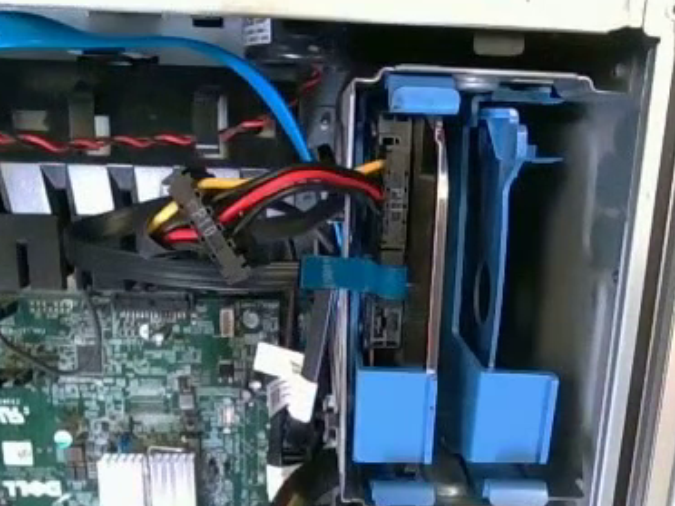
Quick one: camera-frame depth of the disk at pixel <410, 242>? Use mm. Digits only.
186

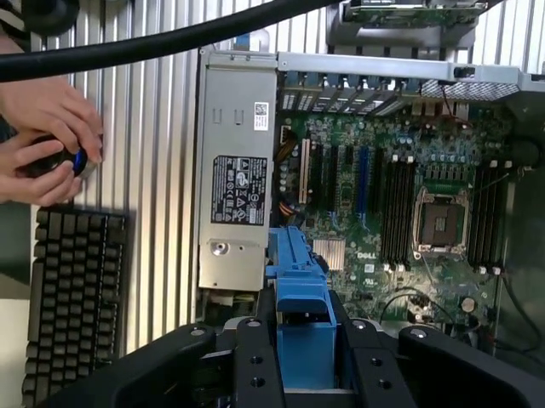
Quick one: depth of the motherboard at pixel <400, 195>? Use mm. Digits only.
466

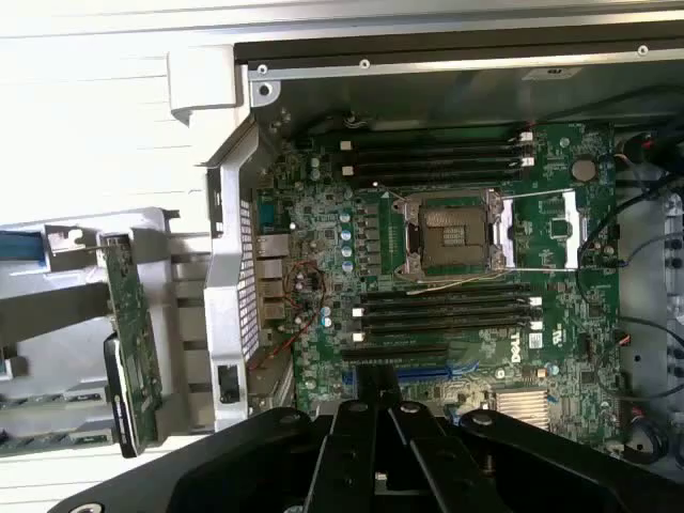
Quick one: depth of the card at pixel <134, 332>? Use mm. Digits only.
327

